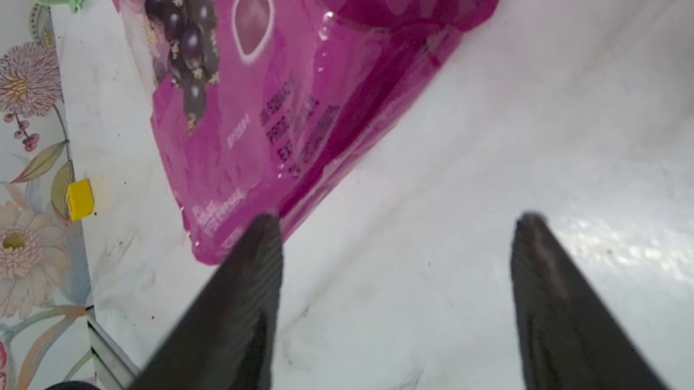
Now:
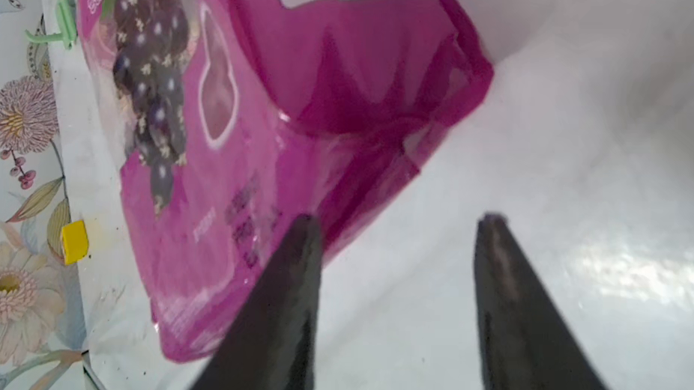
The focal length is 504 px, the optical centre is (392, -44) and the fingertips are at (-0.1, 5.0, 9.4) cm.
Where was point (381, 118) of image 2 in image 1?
[406, 21]
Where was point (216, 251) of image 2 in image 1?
[250, 153]
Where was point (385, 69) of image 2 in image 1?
out of view
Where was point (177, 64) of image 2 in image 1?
out of view
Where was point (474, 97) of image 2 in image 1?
[483, 15]
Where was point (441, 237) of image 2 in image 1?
[450, 149]
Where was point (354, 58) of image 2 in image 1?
out of view
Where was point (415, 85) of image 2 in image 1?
[432, 2]
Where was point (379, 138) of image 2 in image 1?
[404, 40]
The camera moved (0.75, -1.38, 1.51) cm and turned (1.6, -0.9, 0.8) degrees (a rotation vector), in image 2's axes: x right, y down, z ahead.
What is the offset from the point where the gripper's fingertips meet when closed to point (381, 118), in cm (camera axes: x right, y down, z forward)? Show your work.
In image 1: (406, 21)
Lens distortion: small
Corrected for the turn = (406, 21) rotated by (-1.6, 0.9, -0.8) degrees = (415, 35)
Parallax in y = 35 - 118 = -83 px
Pixels from centre = 35 - (-44) = 79 px
Depth = (focal length * move down - pixels from centre * move ahead) / parallax = (504 * (-1.38) - 79 * 1.51) / (-83) = (-695.52 - 119.29) / (-83) = -814.81 / (-83) = 9.8 cm
Right of the camera ≈ -0.2 cm
Down from the camera ≈ 3.0 cm
From the fingertips = (right, down, depth) - fingertips = (-0.2, 3.0, 9.8) - (-0.1, 5.0, 9.4) = (-0.1, -2.0, 0.4) cm
Between the fingers? maybe
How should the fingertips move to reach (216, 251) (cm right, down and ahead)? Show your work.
In image 1: (250, 153)
Lens distortion: small
Corrected for the turn = (250, 153) rotated by (-1.6, 0.9, -0.8) degrees = (260, 170)
Parallax in y = 170 - 251 = -81 px
Pixels from centre = 170 - (-44) = 214 px
Depth = (focal length * move down - pixels from centre * move ahead) / parallax = (504 * (-1.38) - 214 * 1.51) / (-81) = (-695.52 - 323.14) / (-81) = -1018.66 / (-81) = 12.6 cm
Right of the camera ≈ -4.4 cm
Down from the camera ≈ 6.9 cm
From the fingertips = (right, down, depth) - fingertips = (-4.4, 6.9, 12.6) - (-0.1, 5.0, 9.4) = (-4.3, 1.9, 3.2) cm
Between the fingers? no
